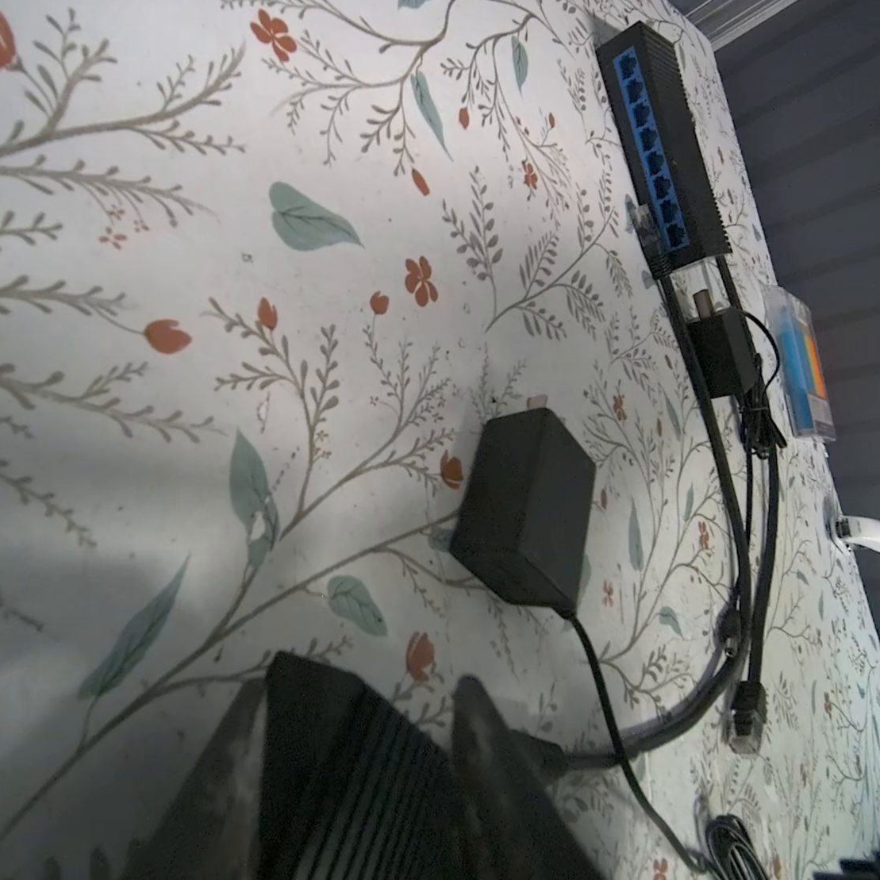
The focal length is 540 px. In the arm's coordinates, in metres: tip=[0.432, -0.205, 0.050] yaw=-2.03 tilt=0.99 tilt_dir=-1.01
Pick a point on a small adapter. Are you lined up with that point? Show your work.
Small adapter: at (521, 528)
Where the gripper would land, going straight down: (280, 694)
Error right in the picture: about 0.066 m
Error up in the picture: about 0.035 m
Picture right, in the arm's axes = (cos(yaw), sin(yaw)) = (cos(-2.03), sin(-2.03)) = (-0.443, -0.896)
Picture up, in the arm's axes = (-sin(yaw), cos(yaw)) = (0.896, -0.443)
Move = error right * picture right + error up * picture up = 0.066 * (-0.443, -0.896) + 0.035 * (0.896, -0.443) = (0.002, -0.075) m
New position = tip + move = (0.432, -0.205) + (0.002, -0.075) = (0.434, -0.280) m
Length of the move = sqrt(0.002^2 + (-0.075)^2) = 0.075 m
Lined up (within 0.02 m)? 0.075 >= 0.02, so no
